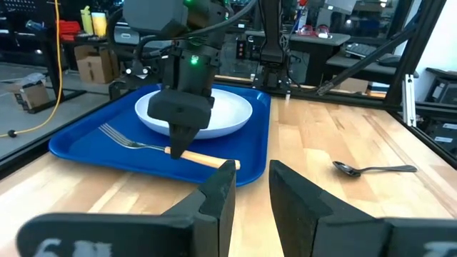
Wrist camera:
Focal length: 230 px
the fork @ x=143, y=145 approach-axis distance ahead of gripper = 285 millimetres.
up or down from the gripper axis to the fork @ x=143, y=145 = Down.
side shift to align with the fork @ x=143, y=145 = 169 millimetres to the left.
